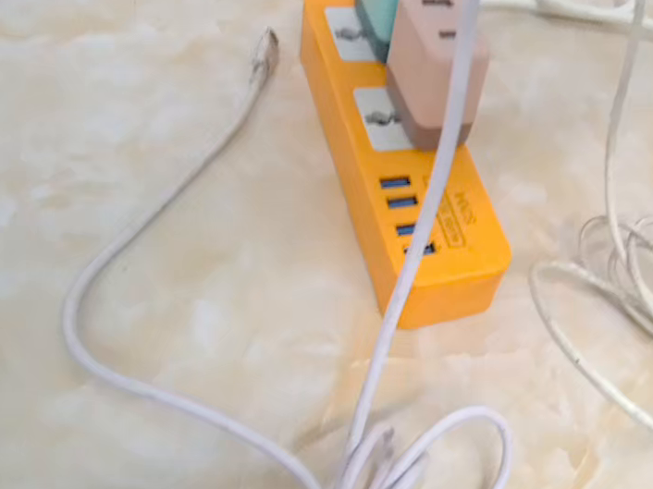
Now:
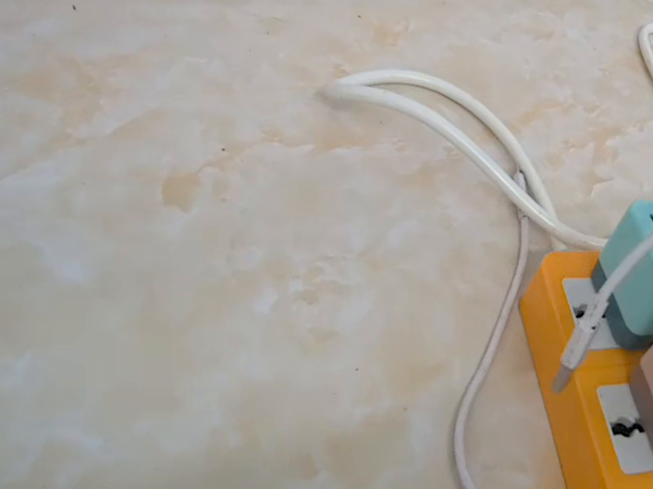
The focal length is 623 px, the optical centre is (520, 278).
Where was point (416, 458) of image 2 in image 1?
[204, 347]
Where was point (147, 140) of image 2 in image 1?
out of view
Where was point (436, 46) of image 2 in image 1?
out of view
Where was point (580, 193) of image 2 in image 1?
hidden
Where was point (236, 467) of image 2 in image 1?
out of view
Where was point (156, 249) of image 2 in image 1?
out of view
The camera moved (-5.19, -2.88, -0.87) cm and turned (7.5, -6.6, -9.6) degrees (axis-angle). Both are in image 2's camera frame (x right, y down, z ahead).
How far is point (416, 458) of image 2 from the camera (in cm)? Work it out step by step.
In image 1: (204, 347)
Lens distortion: small, but non-square pixels can throw off triangulation
Depth by eye ≈ 24.0 cm
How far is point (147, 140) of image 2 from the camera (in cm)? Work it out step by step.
In image 1: out of view, so can't triangulate
Depth by eye ≈ 28.4 cm
